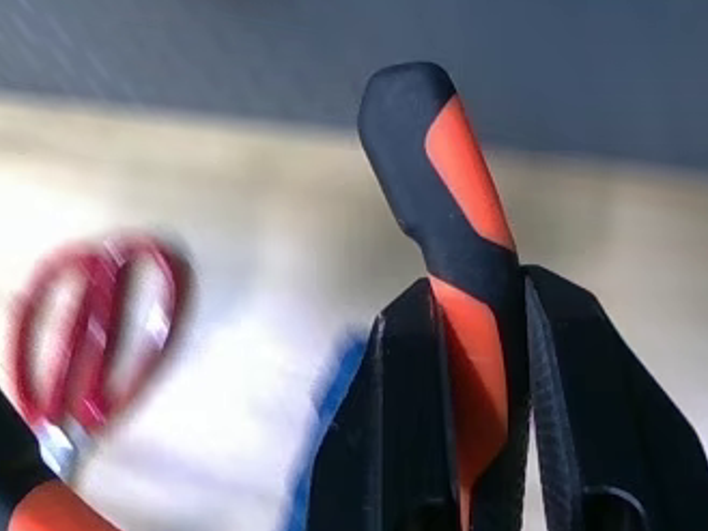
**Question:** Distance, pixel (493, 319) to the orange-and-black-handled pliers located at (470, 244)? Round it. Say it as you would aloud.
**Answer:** One centimetre.

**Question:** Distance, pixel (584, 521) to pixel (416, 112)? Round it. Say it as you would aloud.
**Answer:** Six centimetres.

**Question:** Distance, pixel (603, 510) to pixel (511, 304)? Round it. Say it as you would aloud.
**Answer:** Four centimetres.

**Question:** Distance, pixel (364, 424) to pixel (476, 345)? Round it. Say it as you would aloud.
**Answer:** Three centimetres.

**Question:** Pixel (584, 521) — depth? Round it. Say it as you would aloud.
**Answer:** Nine centimetres.

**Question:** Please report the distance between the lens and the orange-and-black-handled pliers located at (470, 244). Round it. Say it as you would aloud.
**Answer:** Twelve centimetres.

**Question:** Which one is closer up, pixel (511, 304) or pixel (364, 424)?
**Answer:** Pixel (364, 424).

